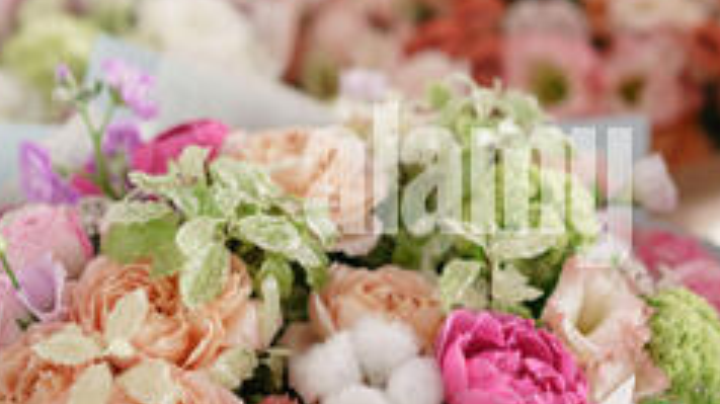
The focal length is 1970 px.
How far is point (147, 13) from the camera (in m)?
1.02
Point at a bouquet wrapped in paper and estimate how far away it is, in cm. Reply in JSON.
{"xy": [317, 347], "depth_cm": 70.9}
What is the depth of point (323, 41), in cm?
111.9
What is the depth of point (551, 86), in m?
1.06
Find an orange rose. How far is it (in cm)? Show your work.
Pixel: (171, 314)
Opposite edges: (71, 290), (265, 341)
Apparent span = √((265 - 71)² + (341 - 290)²) = 201 px
Physical span ≈ 7.2 cm
Distance = focal length × physical span / apparent span = 1970 × 7.2 / 201 = 70.6 cm
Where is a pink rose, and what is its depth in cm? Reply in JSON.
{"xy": [508, 381], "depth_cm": 68.8}
